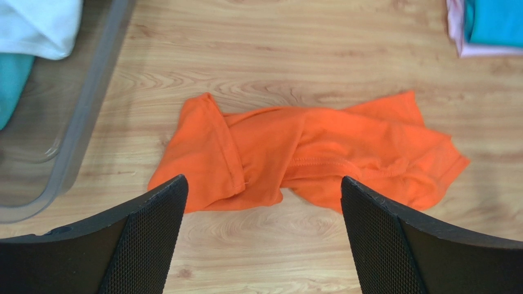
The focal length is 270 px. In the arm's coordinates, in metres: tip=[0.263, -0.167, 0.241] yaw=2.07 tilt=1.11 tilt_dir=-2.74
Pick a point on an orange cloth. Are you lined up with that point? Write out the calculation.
Orange cloth: pixel (255, 152)
Where the gripper would land if lowered straight down: (234, 198)
Error right in the image ≈ 0.024 m
Error up in the image ≈ 0.060 m
Image right, in the arm's axes = (cos(yaw), sin(yaw)) = (cos(2.07), sin(2.07)) = (-0.479, 0.878)
Image up, in the arm's axes = (-sin(yaw), cos(yaw)) = (-0.878, -0.479)
Move = error right × image right + error up × image up = 0.024 × (-0.479, 0.878) + 0.060 × (-0.878, -0.479) = (-0.064, -0.008) m
New position = tip + move = (0.263, -0.167) + (-0.064, -0.008) = (0.199, -0.175) m
Distance to move = √((-0.064)² + (-0.008)²) = 0.064 m
Lined up (within 0.02 m)? 0.064 ≥ 0.02, so no
